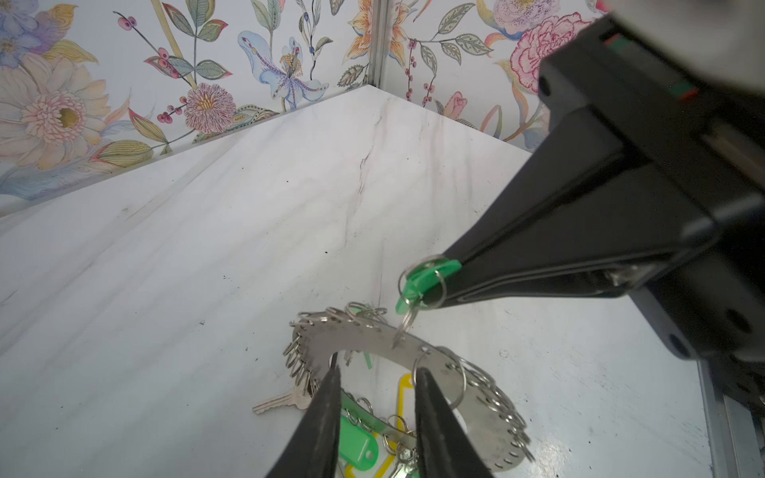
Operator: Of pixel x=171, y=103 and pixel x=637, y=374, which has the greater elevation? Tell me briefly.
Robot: It's pixel x=171, y=103.
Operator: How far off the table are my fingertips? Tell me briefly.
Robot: I'd estimate 15.6 centimeters.
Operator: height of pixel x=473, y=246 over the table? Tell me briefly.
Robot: It's 19.1 centimeters up.
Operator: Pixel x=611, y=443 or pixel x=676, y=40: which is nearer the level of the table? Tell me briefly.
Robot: It's pixel x=611, y=443.
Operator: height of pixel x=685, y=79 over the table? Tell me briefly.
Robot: It's 24.3 centimeters up.
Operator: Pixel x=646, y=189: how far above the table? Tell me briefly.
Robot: It's 22.5 centimeters up.
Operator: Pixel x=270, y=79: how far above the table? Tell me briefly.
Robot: It's 5.1 centimeters up.
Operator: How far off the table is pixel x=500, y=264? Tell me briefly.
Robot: It's 19.2 centimeters up.
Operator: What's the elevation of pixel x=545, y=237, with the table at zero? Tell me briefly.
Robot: It's 20.6 centimeters up.
